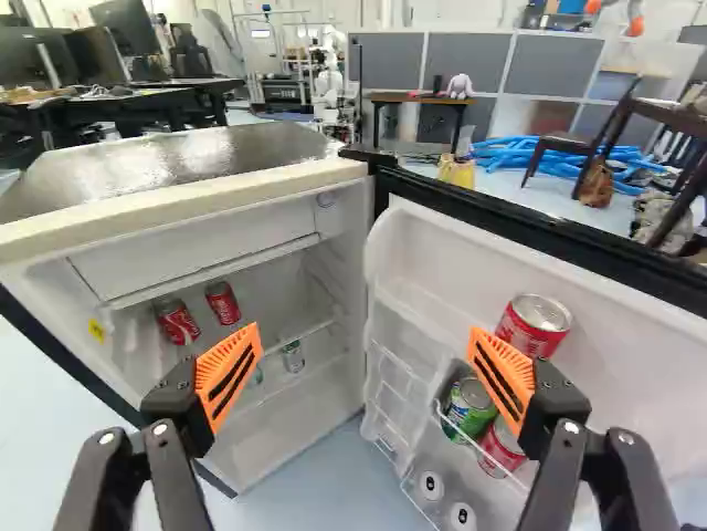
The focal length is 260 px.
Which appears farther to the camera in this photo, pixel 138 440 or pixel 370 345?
pixel 370 345

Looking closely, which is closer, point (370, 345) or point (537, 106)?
point (370, 345)

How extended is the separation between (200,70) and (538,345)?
311.9 cm

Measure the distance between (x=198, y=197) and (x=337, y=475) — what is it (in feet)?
2.58

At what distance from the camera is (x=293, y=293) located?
885mm

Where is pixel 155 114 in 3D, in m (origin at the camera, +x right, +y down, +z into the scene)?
(-1.111, -0.864, 1.349)

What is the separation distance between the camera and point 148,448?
0.316 feet

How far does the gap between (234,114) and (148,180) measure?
5.54m

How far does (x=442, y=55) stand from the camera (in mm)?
2636

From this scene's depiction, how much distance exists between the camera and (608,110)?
2680 mm

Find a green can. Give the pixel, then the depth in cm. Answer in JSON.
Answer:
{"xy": [470, 409], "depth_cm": 38.4}

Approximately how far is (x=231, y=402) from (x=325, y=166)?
31.6 centimetres

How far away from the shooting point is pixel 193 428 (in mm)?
112

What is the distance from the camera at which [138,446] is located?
0.333 feet

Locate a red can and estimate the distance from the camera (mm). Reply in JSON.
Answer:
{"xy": [535, 325], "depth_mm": 259}

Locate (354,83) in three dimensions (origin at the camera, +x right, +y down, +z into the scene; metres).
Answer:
(-0.116, -2.005, 2.678)

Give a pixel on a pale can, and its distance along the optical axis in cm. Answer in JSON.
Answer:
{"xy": [293, 354], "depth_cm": 69.8}

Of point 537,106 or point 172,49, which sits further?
point 537,106

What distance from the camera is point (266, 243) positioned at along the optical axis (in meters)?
0.46

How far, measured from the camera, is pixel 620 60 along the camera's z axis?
2.41 m
